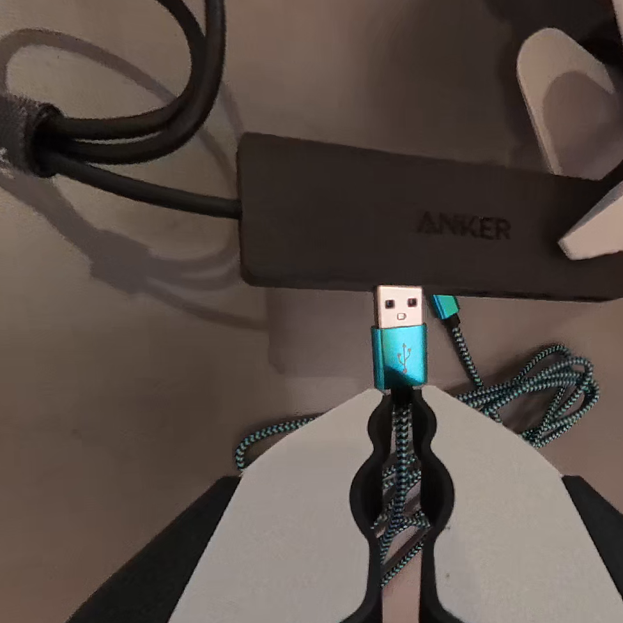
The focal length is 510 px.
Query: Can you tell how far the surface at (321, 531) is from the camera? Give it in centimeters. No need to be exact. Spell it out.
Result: eight centimetres
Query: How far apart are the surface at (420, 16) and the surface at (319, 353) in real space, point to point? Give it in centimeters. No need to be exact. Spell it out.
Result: thirteen centimetres
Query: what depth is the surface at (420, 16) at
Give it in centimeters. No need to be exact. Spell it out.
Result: twenty-two centimetres
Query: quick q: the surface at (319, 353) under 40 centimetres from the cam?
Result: yep
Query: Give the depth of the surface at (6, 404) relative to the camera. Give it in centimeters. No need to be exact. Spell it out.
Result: eighteen centimetres
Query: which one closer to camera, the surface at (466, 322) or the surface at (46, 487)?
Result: the surface at (46, 487)
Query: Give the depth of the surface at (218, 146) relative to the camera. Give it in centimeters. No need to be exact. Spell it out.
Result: twenty centimetres
